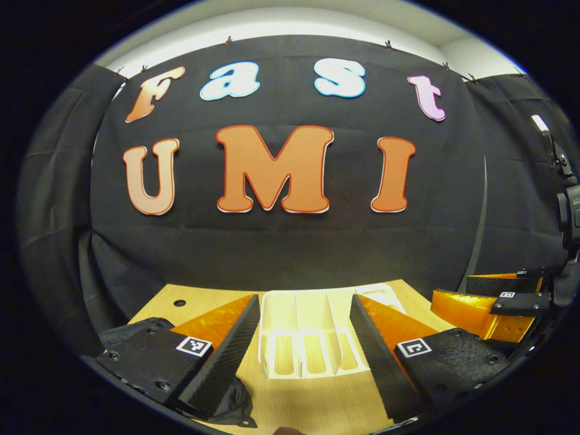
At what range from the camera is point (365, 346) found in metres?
0.09

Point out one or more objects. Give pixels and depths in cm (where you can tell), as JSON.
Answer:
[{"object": "white slotted bookshelf", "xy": [306, 338]}, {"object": "wooden table", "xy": [200, 299], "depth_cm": 69.3}]

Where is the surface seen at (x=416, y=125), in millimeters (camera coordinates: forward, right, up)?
(572, 501, 429)

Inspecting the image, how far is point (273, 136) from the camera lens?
1.907 feet

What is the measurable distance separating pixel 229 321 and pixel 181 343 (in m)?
0.04

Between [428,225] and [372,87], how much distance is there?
68.6 centimetres

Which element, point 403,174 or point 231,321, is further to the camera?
point 403,174

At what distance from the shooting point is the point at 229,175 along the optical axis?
605mm

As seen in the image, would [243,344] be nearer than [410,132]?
Yes

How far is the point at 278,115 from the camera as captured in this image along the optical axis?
0.56 metres

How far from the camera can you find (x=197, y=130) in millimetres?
566

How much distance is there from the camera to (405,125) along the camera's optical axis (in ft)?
1.88

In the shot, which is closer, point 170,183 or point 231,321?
point 231,321

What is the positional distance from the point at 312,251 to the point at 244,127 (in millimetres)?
553

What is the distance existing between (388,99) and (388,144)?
0.22 meters

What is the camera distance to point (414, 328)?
0.08m

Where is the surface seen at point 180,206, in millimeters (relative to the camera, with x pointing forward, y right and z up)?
(639, -410, 49)

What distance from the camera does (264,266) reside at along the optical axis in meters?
0.72
